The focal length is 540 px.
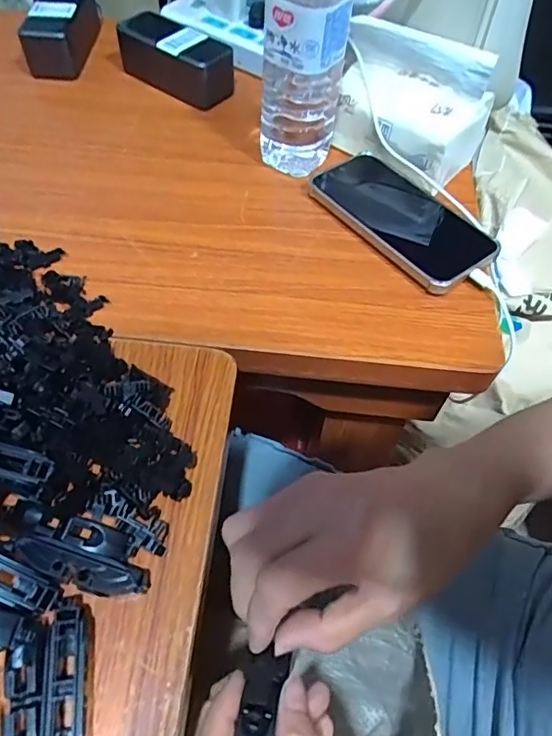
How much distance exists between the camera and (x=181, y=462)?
0.344 m

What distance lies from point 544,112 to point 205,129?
90.4 centimetres

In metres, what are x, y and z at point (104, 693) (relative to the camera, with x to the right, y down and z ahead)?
(-0.090, 0.169, 0.278)

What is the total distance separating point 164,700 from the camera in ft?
0.910

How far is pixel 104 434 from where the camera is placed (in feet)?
1.074

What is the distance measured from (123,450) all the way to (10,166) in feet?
1.115

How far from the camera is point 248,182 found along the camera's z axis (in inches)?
20.10

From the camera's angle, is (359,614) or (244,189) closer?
(359,614)

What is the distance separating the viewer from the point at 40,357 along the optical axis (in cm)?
35.0

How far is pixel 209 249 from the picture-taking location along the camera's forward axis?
46.3 cm

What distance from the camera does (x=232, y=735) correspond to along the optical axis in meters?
0.210

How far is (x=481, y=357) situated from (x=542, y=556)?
0.175 meters

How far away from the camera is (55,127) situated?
541 mm

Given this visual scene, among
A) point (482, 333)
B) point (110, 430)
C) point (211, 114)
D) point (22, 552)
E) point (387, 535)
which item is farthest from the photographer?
point (211, 114)

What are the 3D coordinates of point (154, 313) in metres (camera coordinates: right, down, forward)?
(-0.096, -0.043, 0.420)

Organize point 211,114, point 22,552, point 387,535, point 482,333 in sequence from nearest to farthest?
1. point 387,535
2. point 22,552
3. point 482,333
4. point 211,114

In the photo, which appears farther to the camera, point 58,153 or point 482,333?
point 58,153

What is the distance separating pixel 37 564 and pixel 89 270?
236 millimetres

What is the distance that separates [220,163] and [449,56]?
0.720ft

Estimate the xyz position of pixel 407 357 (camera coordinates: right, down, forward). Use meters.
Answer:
(0.098, -0.008, 0.407)

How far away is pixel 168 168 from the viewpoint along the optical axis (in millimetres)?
518

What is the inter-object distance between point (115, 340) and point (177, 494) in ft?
0.441
